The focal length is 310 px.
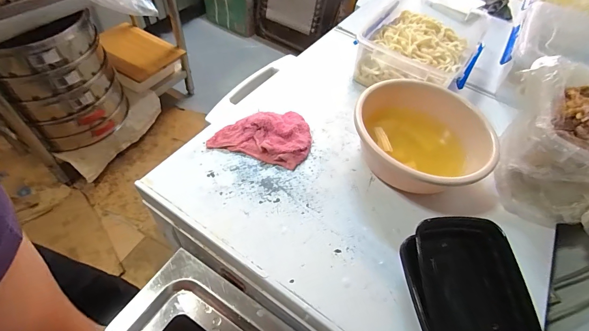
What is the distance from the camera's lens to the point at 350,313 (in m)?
0.43

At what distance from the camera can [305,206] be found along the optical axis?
52.7 centimetres

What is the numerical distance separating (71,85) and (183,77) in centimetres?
77.6

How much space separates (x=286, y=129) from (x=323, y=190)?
14.4 cm

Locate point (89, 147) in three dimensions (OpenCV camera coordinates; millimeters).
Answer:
(-1048, -92, 1574)

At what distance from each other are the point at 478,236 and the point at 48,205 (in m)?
1.75

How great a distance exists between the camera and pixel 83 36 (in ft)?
3.96

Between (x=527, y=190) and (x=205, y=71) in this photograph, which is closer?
(x=527, y=190)

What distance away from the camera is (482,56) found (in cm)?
89.6

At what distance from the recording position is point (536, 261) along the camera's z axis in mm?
523

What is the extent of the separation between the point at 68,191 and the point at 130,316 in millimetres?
1343

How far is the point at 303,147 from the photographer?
0.58 metres

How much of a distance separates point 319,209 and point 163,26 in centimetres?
232.7

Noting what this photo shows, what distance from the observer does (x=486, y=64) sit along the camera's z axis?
0.89m

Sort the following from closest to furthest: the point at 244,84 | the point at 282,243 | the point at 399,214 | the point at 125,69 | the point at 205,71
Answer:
1. the point at 282,243
2. the point at 399,214
3. the point at 244,84
4. the point at 125,69
5. the point at 205,71

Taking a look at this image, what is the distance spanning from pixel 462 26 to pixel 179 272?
1.11m

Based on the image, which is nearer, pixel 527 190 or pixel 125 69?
pixel 527 190

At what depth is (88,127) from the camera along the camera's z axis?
1.42 metres

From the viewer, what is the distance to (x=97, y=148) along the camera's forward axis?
5.221ft

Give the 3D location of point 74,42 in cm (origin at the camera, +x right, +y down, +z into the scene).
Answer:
(-83.4, -46.7, 116.6)

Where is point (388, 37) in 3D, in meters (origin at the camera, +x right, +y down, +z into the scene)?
(0.239, -0.323, 0.778)

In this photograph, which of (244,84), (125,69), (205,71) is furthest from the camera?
(205,71)

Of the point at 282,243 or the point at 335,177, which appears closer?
the point at 282,243
